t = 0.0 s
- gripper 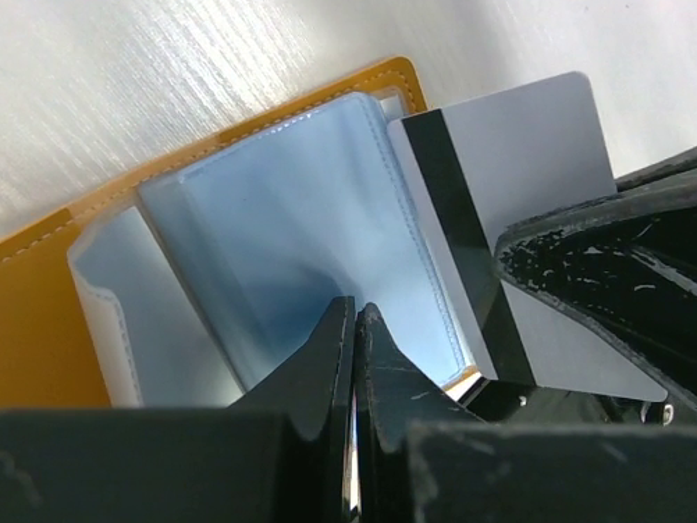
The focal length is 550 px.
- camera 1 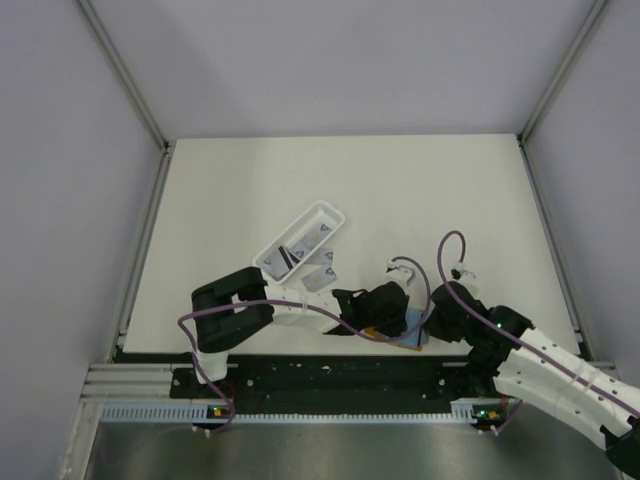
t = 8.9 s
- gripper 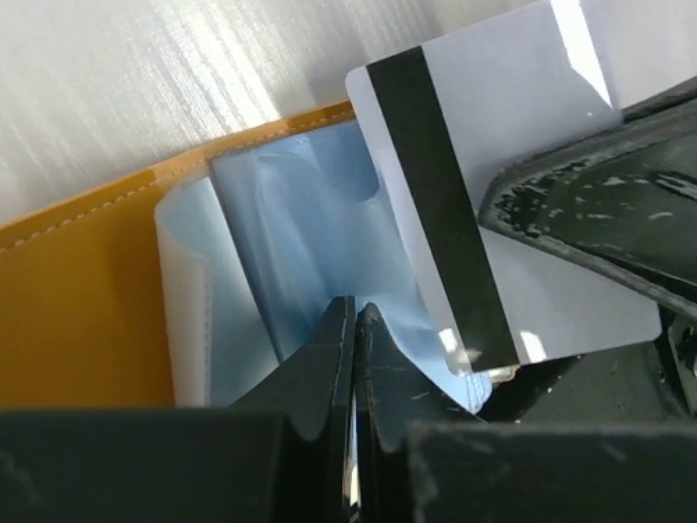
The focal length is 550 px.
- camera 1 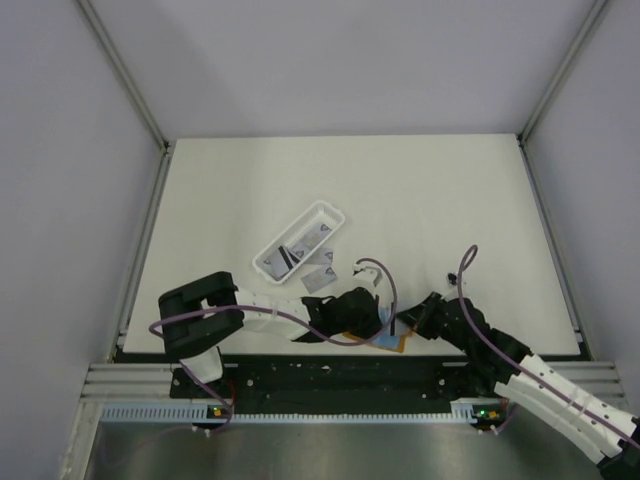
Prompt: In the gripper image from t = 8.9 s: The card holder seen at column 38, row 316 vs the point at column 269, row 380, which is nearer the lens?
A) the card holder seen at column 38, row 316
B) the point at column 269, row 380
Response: B

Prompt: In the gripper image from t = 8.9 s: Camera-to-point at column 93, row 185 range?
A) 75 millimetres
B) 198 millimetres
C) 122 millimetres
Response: C

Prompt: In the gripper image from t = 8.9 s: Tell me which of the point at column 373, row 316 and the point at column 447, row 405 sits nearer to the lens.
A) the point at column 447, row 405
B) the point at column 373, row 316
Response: A

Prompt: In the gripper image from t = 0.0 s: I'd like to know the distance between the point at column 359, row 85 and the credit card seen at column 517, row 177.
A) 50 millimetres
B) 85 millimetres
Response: A

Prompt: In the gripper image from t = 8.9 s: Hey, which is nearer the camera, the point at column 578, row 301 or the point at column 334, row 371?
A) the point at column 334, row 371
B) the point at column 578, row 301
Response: A

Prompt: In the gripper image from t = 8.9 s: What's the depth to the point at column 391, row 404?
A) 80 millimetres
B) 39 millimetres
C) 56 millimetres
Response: A

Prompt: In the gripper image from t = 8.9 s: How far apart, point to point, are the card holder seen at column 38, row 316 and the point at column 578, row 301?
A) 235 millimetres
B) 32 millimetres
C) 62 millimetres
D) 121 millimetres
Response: D

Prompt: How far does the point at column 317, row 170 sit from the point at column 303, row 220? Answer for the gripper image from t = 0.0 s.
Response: 13 millimetres

